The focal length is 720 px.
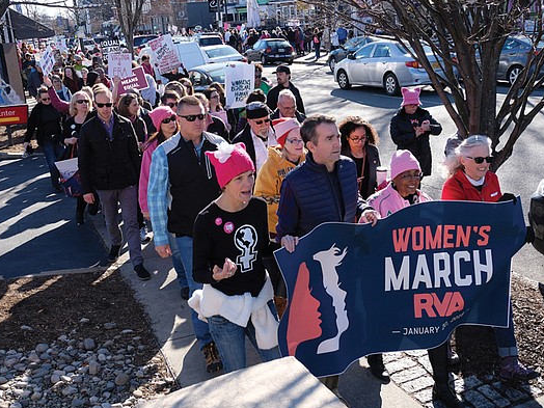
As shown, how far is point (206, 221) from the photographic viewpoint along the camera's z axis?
421cm

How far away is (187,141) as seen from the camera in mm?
5773

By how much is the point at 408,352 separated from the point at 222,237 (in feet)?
6.82

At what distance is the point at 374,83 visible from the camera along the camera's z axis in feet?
76.3

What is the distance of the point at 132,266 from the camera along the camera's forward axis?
26.3ft

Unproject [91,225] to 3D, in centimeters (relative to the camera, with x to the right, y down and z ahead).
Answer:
(-248, 30, 990)

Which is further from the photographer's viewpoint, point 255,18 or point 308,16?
point 255,18

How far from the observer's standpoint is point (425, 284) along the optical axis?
4585 mm

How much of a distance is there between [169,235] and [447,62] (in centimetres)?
301

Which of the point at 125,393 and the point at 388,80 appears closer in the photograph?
the point at 125,393

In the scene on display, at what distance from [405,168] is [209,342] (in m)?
2.00

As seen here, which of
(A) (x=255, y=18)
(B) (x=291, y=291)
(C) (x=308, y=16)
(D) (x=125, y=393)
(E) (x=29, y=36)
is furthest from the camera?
(A) (x=255, y=18)

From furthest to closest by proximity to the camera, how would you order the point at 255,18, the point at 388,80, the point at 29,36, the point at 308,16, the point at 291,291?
the point at 255,18, the point at 29,36, the point at 388,80, the point at 308,16, the point at 291,291

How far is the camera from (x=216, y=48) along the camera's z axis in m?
29.9

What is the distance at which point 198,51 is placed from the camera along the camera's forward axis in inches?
1042

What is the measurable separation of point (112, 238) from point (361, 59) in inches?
672

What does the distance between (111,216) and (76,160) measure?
6.01 ft

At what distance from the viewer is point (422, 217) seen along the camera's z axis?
4.53 m

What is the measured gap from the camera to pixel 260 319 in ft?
14.2

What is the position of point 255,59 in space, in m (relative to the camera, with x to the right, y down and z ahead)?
(-0.89, -7.95, 39.52)

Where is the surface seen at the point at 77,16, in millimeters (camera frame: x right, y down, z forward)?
(-5482, -5292, 20244)

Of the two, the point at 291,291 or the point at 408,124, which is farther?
the point at 408,124

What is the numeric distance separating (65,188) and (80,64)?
54.8 feet
